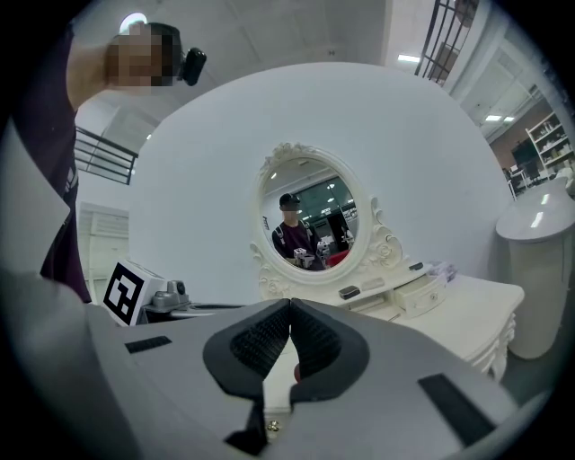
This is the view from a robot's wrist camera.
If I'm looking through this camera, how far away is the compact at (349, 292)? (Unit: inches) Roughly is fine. 17
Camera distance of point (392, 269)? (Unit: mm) 485
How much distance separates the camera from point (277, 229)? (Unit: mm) 674
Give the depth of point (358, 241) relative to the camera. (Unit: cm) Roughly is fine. 53
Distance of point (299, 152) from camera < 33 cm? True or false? False
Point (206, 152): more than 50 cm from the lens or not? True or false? True
